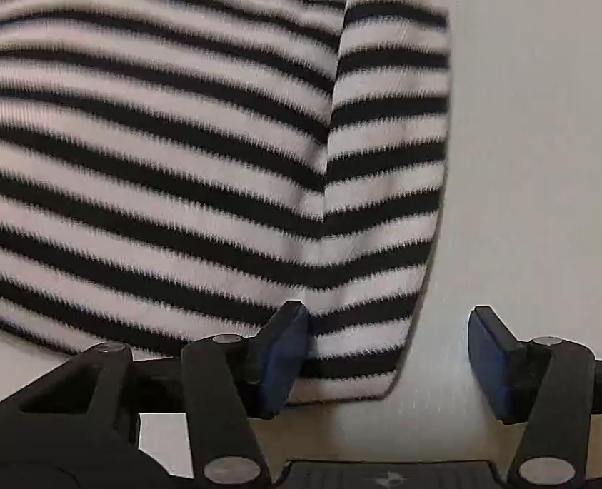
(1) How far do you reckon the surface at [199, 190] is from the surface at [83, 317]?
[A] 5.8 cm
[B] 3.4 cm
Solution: [A] 5.8 cm
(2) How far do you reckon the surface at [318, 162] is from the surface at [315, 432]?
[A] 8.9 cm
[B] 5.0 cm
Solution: [A] 8.9 cm
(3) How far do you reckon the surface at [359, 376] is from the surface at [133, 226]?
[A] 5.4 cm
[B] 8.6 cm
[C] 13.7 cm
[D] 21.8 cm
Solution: [B] 8.6 cm
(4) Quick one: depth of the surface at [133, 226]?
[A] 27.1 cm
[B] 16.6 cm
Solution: [B] 16.6 cm
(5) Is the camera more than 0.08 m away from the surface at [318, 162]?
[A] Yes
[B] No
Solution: [A] Yes
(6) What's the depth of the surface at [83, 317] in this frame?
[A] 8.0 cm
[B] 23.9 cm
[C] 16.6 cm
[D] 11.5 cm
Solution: [C] 16.6 cm
